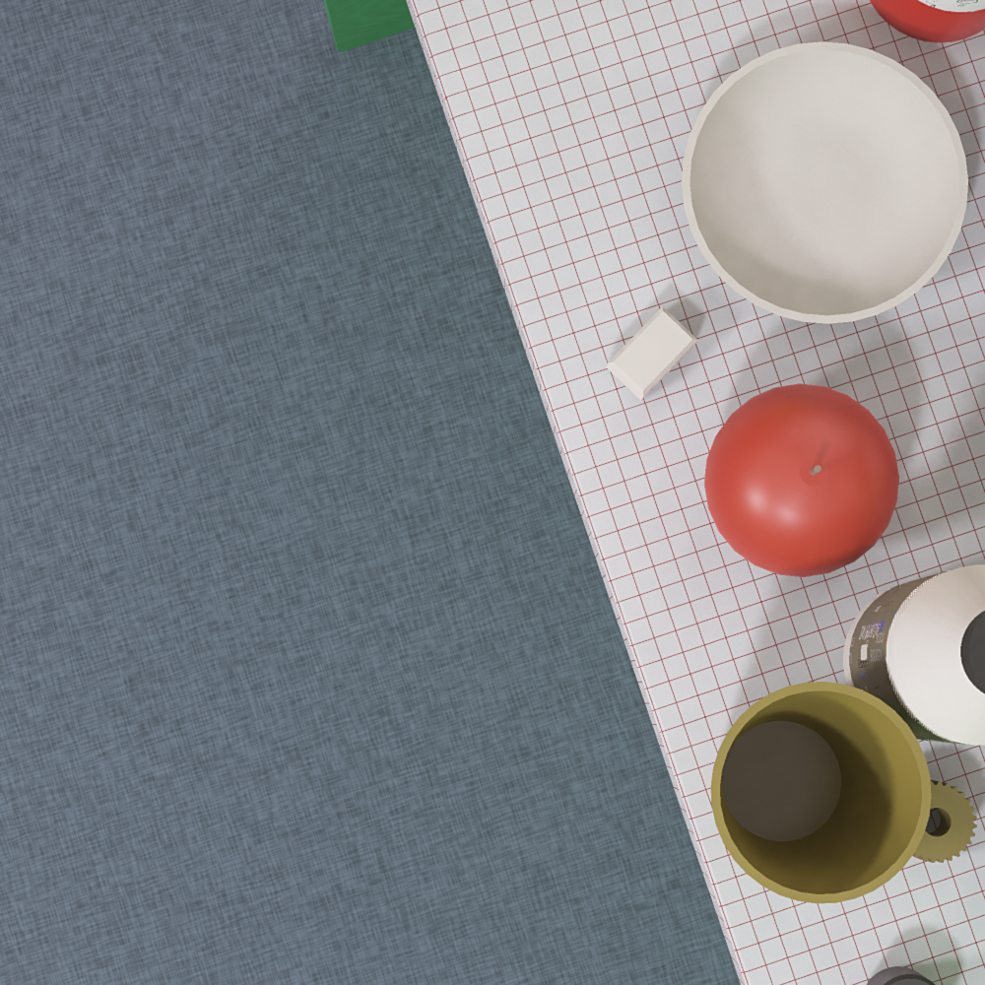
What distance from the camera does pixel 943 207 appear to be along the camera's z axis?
0.851 m

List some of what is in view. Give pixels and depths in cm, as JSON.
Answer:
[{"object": "bowl", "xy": [824, 182], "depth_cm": 86.5}, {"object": "cup", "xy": [820, 792], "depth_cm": 84.5}]

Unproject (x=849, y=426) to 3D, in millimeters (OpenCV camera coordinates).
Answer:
(125, -23, 802)

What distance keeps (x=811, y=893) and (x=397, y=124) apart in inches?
44.09

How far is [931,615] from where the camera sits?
0.733 metres

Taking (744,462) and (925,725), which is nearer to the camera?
(925,725)

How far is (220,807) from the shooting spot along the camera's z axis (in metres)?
1.719

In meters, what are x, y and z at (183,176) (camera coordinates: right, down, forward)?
(-0.238, -0.243, 1.762)

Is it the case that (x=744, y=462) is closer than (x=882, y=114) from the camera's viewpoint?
Yes

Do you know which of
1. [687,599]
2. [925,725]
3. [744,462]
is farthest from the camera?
[687,599]

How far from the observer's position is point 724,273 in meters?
0.842

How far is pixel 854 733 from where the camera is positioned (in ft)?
2.625

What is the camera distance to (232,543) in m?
1.737

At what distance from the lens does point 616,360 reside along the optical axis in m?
0.848

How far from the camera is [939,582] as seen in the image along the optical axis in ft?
2.437

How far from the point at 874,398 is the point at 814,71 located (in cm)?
12.5

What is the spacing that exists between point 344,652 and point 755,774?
2.980 feet

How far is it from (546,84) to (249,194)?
0.915 m
